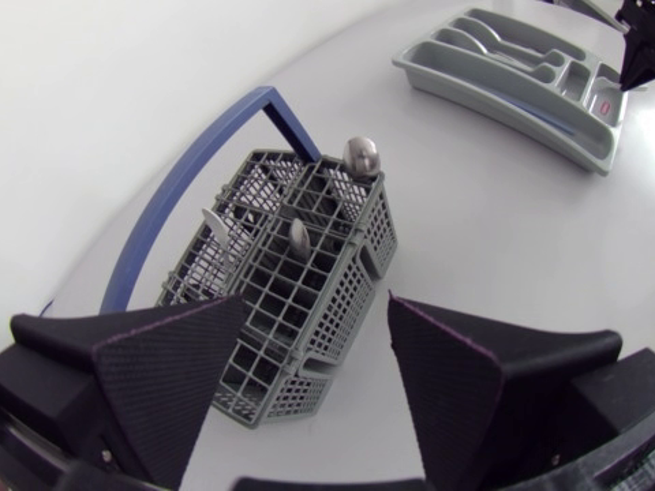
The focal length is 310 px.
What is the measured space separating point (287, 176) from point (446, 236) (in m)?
0.183

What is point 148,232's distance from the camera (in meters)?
0.150

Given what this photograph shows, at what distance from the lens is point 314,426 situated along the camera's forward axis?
0.275 metres

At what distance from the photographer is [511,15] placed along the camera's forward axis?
1.599ft

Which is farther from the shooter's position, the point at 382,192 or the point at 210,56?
the point at 210,56

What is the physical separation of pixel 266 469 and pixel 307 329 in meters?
0.204

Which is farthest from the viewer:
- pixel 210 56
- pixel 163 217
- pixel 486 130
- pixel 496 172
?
pixel 210 56

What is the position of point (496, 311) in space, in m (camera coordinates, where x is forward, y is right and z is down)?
(0.271, 0.166, 0.068)

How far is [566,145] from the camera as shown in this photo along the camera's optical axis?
279 mm

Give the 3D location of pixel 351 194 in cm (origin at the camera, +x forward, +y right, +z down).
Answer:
(28.8, 2.3, -4.8)

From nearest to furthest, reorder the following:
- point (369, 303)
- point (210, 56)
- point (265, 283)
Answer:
point (265, 283)
point (369, 303)
point (210, 56)

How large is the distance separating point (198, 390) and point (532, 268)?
1.047 feet

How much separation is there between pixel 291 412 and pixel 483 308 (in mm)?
204

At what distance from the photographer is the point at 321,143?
449mm

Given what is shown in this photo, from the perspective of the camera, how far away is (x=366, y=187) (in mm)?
237

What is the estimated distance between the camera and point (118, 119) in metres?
0.457

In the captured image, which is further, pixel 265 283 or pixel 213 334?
pixel 265 283

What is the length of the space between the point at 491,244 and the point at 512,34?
0.461 m

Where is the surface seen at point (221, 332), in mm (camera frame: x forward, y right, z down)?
(99, -36, 30)

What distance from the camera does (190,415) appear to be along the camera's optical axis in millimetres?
76

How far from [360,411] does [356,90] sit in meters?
0.481

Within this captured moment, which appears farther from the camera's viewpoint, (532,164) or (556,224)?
(532,164)

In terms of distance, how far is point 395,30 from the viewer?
22.05 inches
